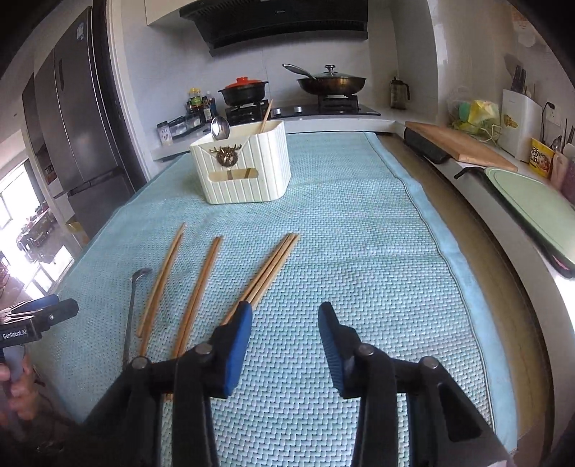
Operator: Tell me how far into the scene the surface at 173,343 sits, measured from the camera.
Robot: Approx. 19.8 centimetres.
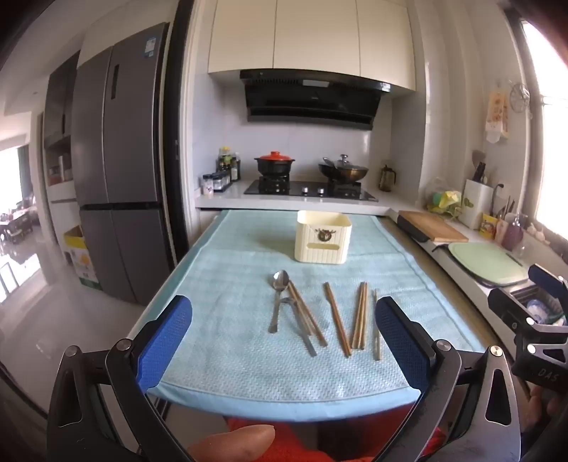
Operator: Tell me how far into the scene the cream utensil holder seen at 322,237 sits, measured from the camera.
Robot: Approx. 61.7 centimetres.
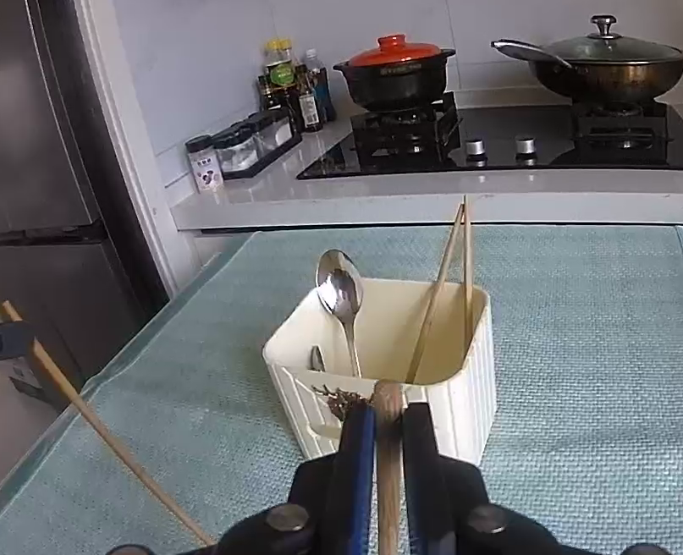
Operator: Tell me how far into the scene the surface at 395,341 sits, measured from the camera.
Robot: Approx. 45.8 centimetres.
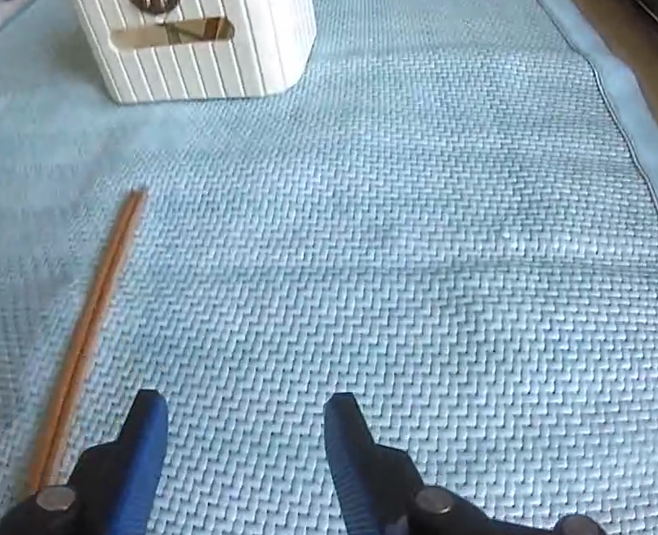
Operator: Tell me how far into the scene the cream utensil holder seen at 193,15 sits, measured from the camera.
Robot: Approx. 29.0 centimetres.
